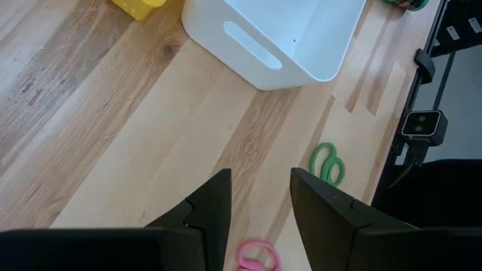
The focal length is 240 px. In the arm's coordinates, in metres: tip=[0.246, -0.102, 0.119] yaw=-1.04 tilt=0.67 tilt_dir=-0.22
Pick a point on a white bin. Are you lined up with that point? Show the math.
White bin: pixel (297, 33)
Where the gripper would land if it went straight down: (186, 174)
Offset right in the picture ≈ 0.124 m
Offset up in the picture ≈ 0.165 m
Picture right, in the arm's axes = (cos(yaw), sin(yaw)) = (cos(-1.04), sin(-1.04)) = (0.506, -0.862)
Picture up, in the arm's axes = (-sin(yaw), cos(yaw)) = (0.862, 0.506)
Move = offset right × picture right + offset up × picture up = 0.124 × (0.506, -0.862) + 0.165 × (0.862, 0.506) = (0.205, -0.023) m
Target = tip + move = (0.246, -0.102) + (0.205, -0.023) = (0.451, -0.125) m
Length of the move = √(0.205² + (-0.023)²) = 0.206 m
Lined up (within 0.02 m)? 0.206 ≥ 0.02, so no
